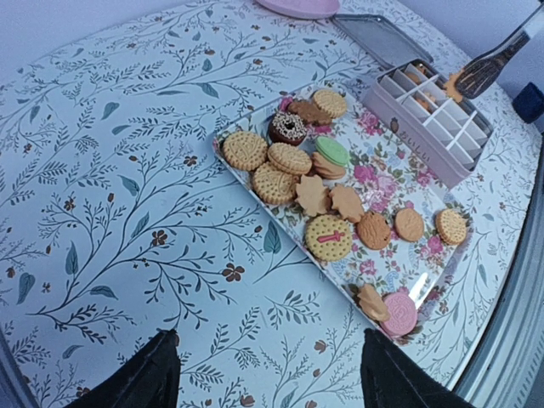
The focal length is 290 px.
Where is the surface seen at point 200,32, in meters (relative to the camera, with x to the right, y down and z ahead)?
(-0.114, -0.274, 0.412)

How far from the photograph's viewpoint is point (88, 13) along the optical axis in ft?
1.132

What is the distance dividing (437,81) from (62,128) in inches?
22.29

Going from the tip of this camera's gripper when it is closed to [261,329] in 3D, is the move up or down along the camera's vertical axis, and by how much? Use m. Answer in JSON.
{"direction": "down", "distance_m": 0.061}

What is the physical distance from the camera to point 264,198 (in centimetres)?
28.1

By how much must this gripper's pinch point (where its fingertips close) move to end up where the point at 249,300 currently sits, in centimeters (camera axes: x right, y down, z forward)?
(-1.8, 3.7, 15.2)

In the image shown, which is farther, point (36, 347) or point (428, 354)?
point (428, 354)

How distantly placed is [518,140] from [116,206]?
2.542ft

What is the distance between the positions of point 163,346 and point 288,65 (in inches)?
16.45

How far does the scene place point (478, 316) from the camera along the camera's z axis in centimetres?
27.6

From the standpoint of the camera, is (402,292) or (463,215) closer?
(402,292)

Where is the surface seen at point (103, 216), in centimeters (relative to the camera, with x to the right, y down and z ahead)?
(-16.3, 1.6, 25.2)

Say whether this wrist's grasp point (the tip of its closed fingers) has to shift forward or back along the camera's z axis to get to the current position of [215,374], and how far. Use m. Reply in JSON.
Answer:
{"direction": "forward", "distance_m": 0.116}

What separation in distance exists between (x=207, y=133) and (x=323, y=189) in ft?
0.469

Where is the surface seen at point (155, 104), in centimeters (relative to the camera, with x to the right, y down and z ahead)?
(-14.0, -11.8, 32.6)

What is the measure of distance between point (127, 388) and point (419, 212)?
346mm

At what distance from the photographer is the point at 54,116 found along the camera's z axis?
11.44 inches

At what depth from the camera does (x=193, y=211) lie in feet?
0.897

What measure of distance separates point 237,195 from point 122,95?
0.676 ft

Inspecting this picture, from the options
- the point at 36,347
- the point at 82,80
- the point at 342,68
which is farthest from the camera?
the point at 342,68

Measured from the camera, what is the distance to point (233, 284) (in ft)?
0.818

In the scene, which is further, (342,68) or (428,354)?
(342,68)

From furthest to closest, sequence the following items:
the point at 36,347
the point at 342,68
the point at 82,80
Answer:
the point at 342,68, the point at 82,80, the point at 36,347

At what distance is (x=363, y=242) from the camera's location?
28.6 cm

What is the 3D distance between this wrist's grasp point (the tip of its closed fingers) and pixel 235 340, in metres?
0.153

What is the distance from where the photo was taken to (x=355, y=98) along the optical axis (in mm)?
401

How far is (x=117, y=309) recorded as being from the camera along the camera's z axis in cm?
21.7
